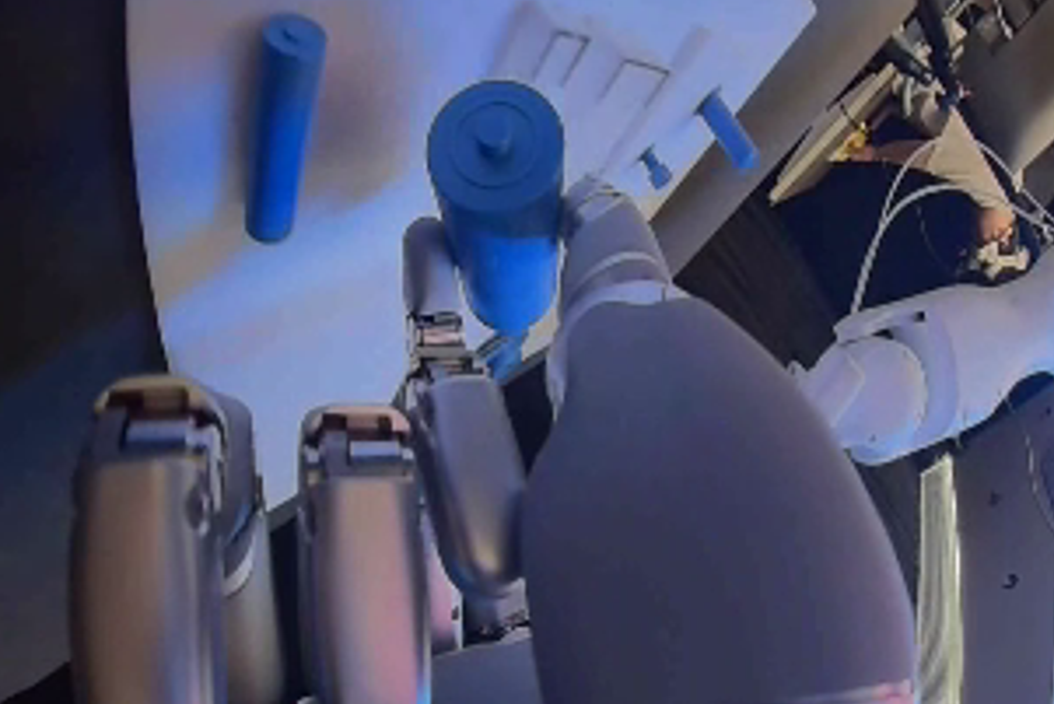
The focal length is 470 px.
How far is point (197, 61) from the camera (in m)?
0.078
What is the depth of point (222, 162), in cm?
10.2
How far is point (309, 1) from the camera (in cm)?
8.8
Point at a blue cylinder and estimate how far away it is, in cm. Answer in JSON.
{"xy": [288, 50], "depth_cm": 8.1}
